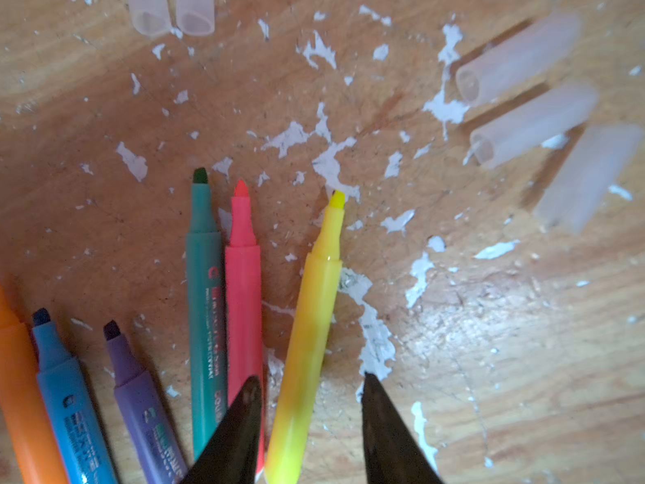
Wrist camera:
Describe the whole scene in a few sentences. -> Six uncapped markers in orange, blue, purple, green, pink and yellow lie on a worn wooden surface with pale, chipped patches. Five translucent whitish caps lie near the top, two at the upper left and three at the upper right. Two dark gripper fingers reach in from the bottom edge.
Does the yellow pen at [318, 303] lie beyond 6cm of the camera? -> Yes.
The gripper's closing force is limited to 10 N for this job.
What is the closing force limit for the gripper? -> 10 N
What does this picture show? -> It shows uncapped coloured markers and loose caps on a worn wooden surface, with a dark gripper at the bottom.
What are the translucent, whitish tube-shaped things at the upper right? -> They look like pen caps.
